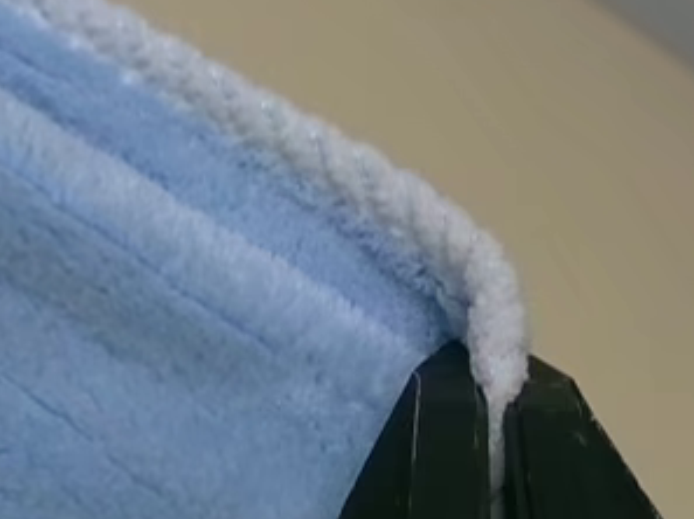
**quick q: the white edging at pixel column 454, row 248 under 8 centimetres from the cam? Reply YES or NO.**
NO

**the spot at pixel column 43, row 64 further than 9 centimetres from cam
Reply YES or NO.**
YES

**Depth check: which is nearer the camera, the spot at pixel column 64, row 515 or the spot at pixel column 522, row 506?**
the spot at pixel column 522, row 506

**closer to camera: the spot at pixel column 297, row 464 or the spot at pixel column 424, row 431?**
the spot at pixel column 424, row 431

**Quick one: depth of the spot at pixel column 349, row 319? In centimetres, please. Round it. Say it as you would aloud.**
thirteen centimetres

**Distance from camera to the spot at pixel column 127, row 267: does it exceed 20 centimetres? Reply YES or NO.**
NO

